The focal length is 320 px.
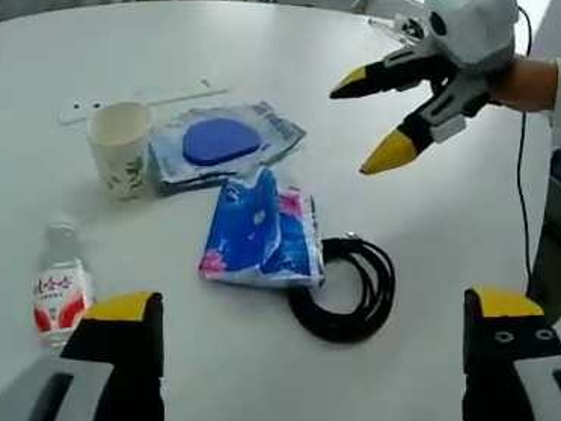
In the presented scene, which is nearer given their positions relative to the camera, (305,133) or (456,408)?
(456,408)

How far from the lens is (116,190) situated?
302 millimetres

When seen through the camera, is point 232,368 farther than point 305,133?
No

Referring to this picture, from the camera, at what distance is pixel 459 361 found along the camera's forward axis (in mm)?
270

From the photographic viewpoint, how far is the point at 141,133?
27.4cm

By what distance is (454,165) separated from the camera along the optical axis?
540 mm

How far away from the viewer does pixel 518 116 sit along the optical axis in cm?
97.5

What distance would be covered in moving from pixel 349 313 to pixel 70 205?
0.992 feet

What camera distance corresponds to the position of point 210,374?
0.739 feet

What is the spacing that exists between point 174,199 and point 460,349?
0.349m

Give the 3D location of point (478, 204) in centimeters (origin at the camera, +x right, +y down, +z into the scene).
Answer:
(33.8, 0.1, 47.2)

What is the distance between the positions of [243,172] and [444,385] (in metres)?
0.324

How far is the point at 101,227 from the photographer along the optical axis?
284 millimetres

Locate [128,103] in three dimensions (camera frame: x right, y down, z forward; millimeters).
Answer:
(-163, -105, 294)

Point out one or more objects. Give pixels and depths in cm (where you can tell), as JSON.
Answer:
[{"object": "cup", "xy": [121, 147], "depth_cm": 25.9}, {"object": "bottle", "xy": [61, 287], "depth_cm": 18.1}, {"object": "black cable coil", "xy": [349, 287]}]

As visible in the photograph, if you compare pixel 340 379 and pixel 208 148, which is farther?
pixel 208 148

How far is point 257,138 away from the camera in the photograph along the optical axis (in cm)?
42.5

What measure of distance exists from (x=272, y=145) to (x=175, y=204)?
0.161 metres
